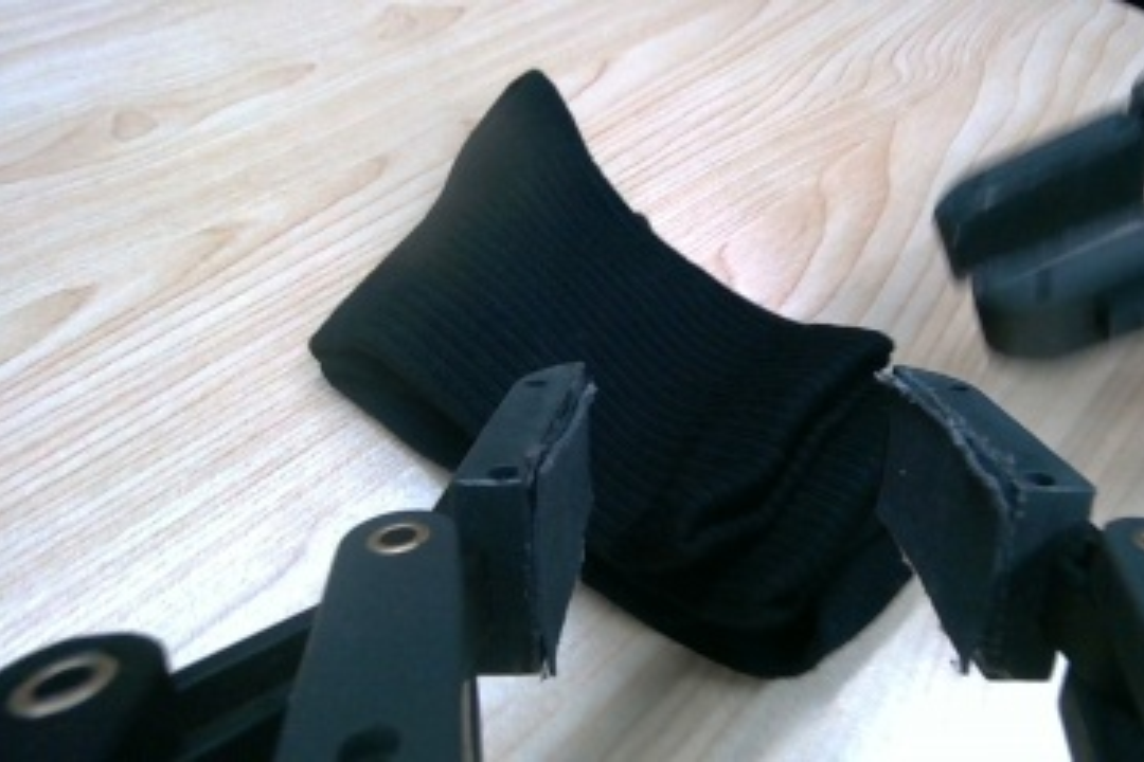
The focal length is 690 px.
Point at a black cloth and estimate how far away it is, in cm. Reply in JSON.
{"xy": [742, 550], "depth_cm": 13.5}
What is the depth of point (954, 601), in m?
0.080
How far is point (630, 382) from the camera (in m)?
0.161
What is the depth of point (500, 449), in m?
0.078
